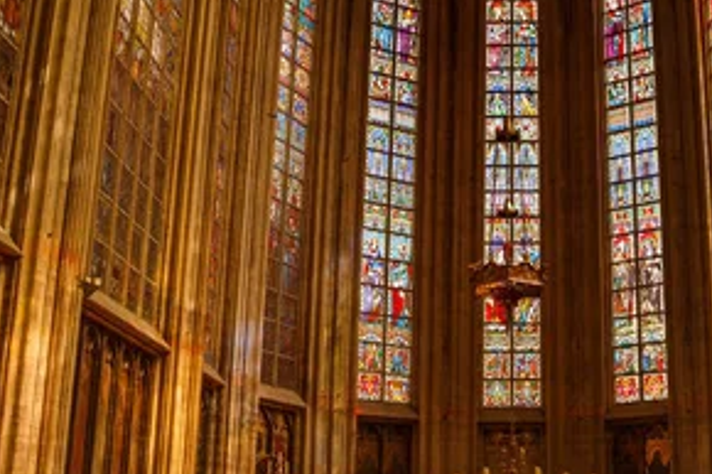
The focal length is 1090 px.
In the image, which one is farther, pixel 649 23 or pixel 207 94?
pixel 649 23

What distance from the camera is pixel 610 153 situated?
25606 millimetres

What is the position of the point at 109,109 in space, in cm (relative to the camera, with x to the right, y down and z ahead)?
(-337, -176, 1584)

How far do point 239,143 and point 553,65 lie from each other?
8918mm

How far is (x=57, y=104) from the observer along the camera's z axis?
537 inches

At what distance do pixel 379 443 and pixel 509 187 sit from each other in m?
6.70

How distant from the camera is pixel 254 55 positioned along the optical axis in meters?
22.2

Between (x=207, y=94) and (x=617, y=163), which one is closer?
(x=207, y=94)

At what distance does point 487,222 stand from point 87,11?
13299 millimetres

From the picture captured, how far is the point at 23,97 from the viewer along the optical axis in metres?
13.4

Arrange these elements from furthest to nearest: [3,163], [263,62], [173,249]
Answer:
[263,62], [173,249], [3,163]

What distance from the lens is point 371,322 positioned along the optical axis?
24871mm

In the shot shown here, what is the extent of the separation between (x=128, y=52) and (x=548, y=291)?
12.0m

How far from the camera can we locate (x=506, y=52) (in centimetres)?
2699

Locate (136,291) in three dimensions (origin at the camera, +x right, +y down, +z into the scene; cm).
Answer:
(-325, 82, 1701)

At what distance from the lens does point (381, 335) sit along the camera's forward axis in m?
24.9

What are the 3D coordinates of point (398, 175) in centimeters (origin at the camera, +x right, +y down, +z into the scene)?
(103, -144, 2595)

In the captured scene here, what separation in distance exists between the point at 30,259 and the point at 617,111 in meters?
16.4

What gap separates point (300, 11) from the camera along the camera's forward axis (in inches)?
975

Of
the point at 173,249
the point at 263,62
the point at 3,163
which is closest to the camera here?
the point at 3,163

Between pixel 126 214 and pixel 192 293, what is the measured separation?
2453mm

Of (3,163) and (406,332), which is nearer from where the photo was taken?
(3,163)

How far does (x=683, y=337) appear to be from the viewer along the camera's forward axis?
23.3 meters
